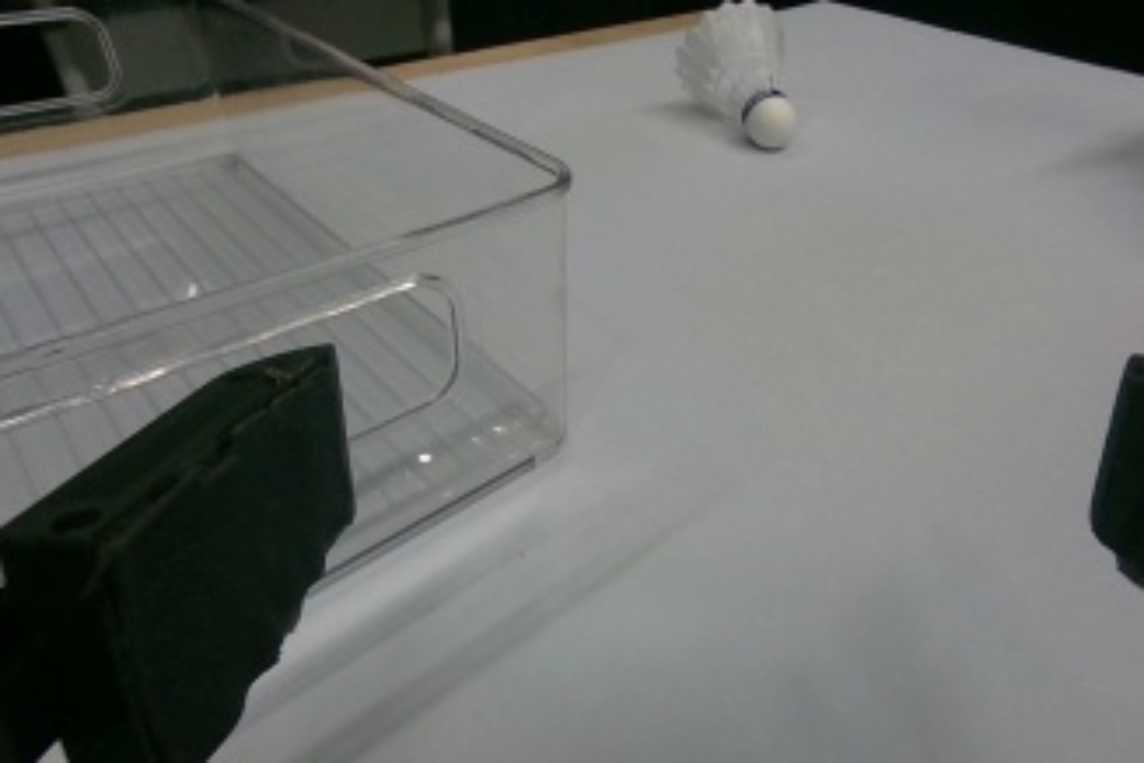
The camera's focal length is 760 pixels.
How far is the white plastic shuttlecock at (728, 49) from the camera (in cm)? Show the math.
Actual span: about 6.8 cm
Edge pixels: (721, 5), (742, 126)
Span in pixels = sqrt((742 - 721)^2 + (126 - 5)^2) = 123 px
Depth = focal length * actual span / span in pixels = 760 * 6.8 / 123 = 42.0 cm
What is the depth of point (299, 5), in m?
1.604
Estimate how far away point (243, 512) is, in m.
0.071
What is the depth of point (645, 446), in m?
0.208
